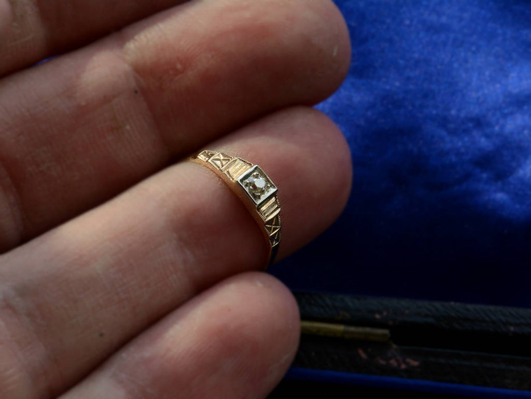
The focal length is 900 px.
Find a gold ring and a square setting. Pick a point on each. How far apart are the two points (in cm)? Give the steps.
Gold ring: pixel (249, 193), depth ≈ 11.6 cm
Square setting: pixel (257, 184), depth ≈ 11.6 cm
Offset across the image ≈ 0.1 cm
Depth offset = 11.6 − 11.6 = 0.0 cm
Straight-line distance = √(offset across the image² + depth offset²) = √(0.1² + 0.0²) = 0.1 cm
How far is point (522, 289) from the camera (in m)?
0.133
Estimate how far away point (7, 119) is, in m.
0.118
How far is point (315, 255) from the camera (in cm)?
13.6
